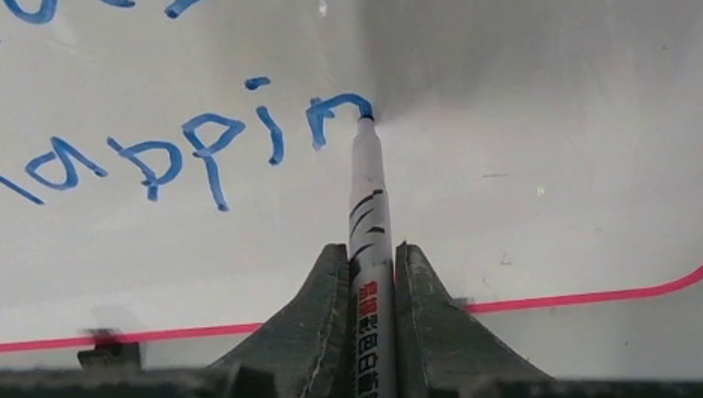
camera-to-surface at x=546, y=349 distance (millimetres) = 293
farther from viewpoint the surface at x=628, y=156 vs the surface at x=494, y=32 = surface at x=628, y=156
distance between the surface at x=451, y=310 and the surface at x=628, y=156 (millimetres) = 126
